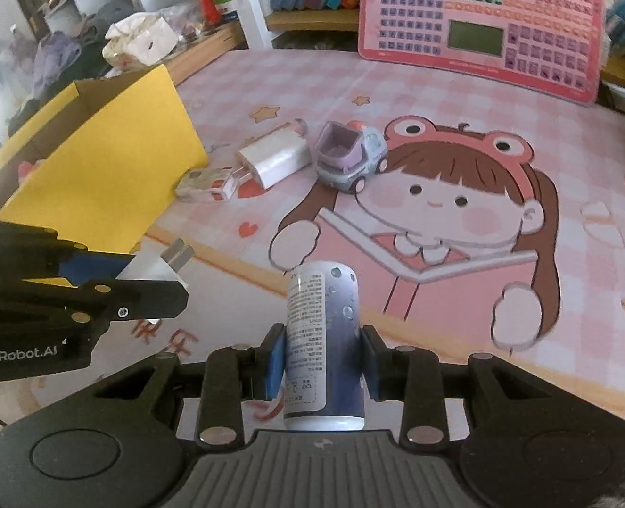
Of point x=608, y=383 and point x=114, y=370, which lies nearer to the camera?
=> point x=608, y=383
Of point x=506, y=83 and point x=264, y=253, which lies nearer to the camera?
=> point x=264, y=253
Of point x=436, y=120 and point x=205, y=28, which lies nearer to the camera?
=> point x=436, y=120
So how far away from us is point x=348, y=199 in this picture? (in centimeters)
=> 27.4 centimetres
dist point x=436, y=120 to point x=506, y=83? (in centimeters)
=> 13.2 centimetres
